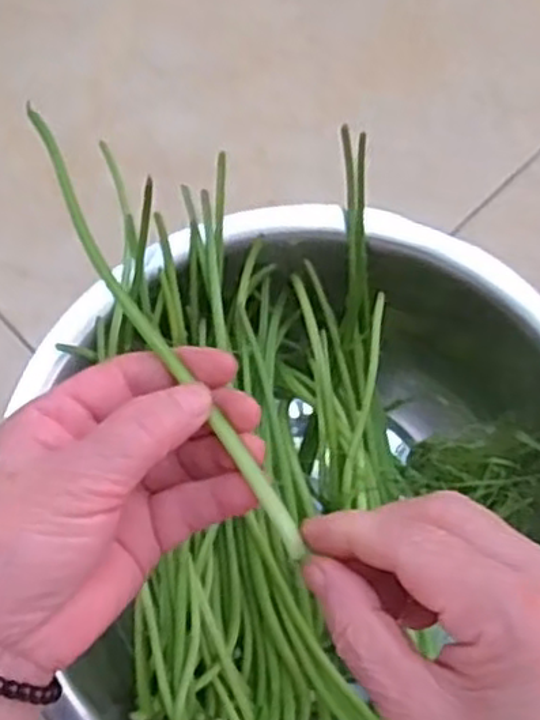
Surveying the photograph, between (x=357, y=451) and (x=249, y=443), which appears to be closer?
(x=249, y=443)

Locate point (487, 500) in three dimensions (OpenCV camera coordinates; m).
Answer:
(0.134, 0.087, 0.539)

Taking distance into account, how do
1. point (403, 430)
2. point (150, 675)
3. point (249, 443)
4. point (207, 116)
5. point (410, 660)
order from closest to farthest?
point (410, 660), point (249, 443), point (150, 675), point (403, 430), point (207, 116)

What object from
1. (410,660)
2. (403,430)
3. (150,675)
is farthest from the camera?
(403,430)

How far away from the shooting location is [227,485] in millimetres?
298

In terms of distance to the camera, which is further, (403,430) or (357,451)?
(403,430)

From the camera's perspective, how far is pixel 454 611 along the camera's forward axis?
0.775ft

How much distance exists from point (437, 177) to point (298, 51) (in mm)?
186

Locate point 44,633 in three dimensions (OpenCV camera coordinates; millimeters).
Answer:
(-71, 86, 265)

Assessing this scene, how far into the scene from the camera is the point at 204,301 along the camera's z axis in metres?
0.50

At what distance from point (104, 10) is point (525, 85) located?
1.408ft

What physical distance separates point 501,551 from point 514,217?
2.243ft

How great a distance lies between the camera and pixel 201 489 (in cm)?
30.4

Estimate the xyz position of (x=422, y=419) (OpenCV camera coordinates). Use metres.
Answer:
(0.101, 0.040, 0.582)

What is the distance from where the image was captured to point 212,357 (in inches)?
12.07

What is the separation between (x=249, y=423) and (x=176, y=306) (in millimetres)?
212

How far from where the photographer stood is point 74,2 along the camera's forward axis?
0.92 m

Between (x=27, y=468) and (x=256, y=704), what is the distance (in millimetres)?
284

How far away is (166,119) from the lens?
869 millimetres

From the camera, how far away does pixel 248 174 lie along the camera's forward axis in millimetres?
872

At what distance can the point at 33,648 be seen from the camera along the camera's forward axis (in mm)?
264

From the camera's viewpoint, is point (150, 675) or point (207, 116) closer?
point (150, 675)

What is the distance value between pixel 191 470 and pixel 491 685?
0.14 metres
